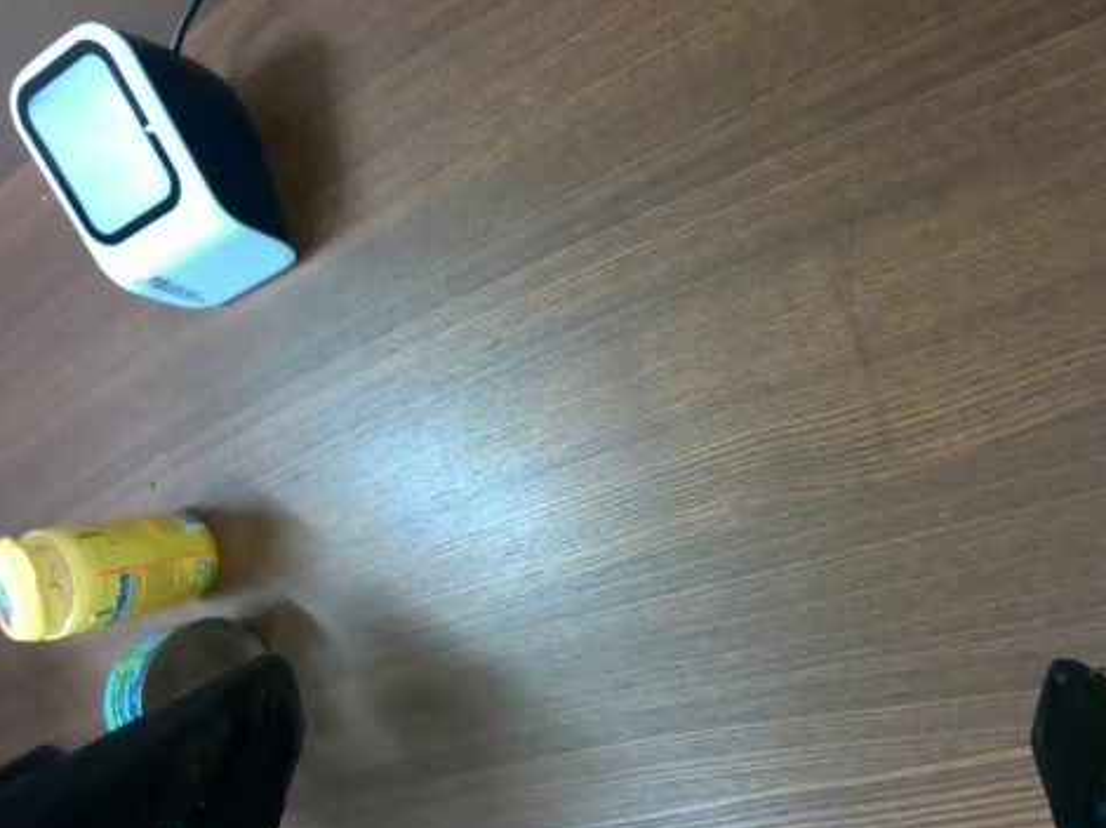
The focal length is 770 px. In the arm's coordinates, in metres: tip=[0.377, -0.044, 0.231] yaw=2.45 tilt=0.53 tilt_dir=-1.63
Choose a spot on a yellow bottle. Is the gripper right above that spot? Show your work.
Yellow bottle: pixel (81, 577)
Spot straight below the gripper: (857, 494)
Error right in the image ≈ -0.376 m
Error up in the image ≈ -0.053 m
Image right, in the arm's axes = (cos(yaw), sin(yaw)) = (cos(2.45), sin(2.45)) = (-0.770, 0.638)
Image up, in the arm's axes = (-sin(yaw), cos(yaw)) = (-0.638, -0.770)
Move = error right × image right + error up × image up = -0.376 × (-0.770, 0.638) + (-0.053) × (-0.638, -0.770) = (0.323, -0.199) m
Target = tip + move = (0.377, -0.044) + (0.323, -0.199) = (0.700, -0.243) m
Distance to move = √(0.323² + (-0.199)²) = 0.379 m
Lined up (within 0.02 m)? 0.379 ≥ 0.02, so no
